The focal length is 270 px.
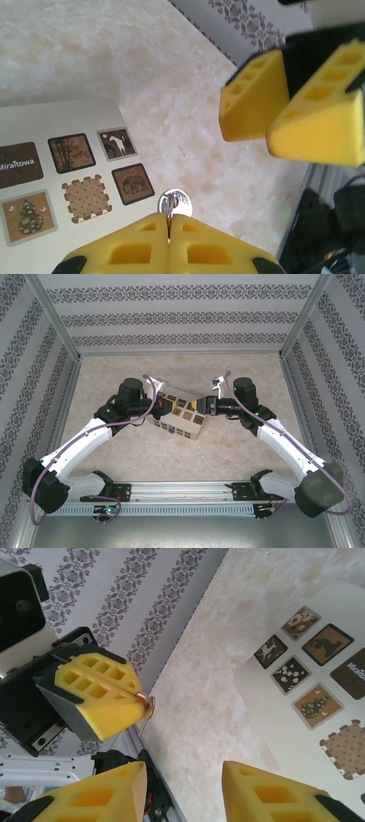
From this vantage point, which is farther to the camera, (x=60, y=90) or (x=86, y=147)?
(x=60, y=90)

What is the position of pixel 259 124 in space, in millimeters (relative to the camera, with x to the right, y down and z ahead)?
(46, -7, 163)

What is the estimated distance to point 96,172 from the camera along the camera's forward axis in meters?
0.266

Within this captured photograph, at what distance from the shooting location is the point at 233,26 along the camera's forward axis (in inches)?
27.09

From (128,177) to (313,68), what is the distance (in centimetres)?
19.6

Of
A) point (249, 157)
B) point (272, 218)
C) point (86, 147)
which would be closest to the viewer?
point (86, 147)

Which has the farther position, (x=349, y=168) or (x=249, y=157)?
(x=349, y=168)

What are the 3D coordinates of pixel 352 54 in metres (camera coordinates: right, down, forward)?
(0.078, -0.038, 0.126)

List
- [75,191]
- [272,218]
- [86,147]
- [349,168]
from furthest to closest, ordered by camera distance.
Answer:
[349,168] → [272,218] → [86,147] → [75,191]

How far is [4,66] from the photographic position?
1.188 ft

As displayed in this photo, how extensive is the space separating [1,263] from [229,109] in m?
0.201

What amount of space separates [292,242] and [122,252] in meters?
0.461

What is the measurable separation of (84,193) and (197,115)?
30.5 centimetres

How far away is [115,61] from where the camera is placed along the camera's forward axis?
0.475m

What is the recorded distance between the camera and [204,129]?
499mm

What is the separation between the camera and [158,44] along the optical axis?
0.561 metres

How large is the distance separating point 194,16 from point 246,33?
0.154m

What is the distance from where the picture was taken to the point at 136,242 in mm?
71

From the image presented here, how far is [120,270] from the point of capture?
0.059m

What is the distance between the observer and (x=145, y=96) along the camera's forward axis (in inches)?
18.40

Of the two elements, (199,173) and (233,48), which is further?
(233,48)

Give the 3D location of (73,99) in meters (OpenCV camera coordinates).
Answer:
(-0.164, -0.057, 0.393)
